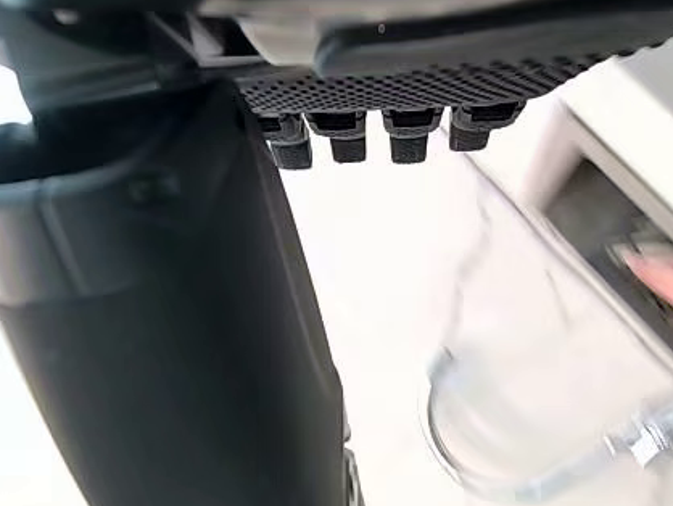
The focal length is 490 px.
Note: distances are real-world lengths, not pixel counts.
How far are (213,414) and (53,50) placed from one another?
4.3 cm

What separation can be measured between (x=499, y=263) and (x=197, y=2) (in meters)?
0.677

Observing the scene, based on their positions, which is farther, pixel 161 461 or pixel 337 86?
pixel 337 86

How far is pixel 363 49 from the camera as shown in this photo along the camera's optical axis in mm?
59

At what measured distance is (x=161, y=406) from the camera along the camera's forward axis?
0.055m

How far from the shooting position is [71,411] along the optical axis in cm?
5.7

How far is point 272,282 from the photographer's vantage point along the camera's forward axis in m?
0.063

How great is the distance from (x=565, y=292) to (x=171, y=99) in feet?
2.231

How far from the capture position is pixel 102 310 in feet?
0.171

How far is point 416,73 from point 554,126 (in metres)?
0.213

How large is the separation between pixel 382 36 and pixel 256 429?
0.160 feet

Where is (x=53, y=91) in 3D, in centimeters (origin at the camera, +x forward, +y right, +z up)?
(5.4, -3.0, 1.7)

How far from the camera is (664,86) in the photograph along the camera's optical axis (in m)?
0.154

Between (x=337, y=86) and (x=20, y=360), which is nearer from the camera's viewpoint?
(x=20, y=360)

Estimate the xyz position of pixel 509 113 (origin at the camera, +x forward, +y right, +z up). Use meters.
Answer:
(0.115, 0.042, 0.034)

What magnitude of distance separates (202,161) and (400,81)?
0.039 metres

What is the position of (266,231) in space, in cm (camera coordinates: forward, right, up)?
(6.3, -0.9, 0.3)

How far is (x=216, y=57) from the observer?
6.2cm

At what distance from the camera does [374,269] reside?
744mm

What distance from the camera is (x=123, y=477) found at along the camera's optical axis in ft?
0.190
